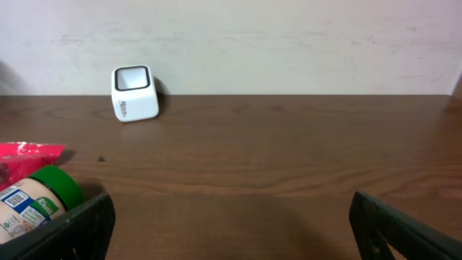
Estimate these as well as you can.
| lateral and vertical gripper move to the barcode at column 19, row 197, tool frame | left: 205 mm, down: 84 mm |
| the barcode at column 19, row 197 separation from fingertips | 245 mm |
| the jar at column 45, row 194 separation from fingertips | 244 mm |
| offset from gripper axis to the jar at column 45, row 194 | left: 192 mm, down: 92 mm |
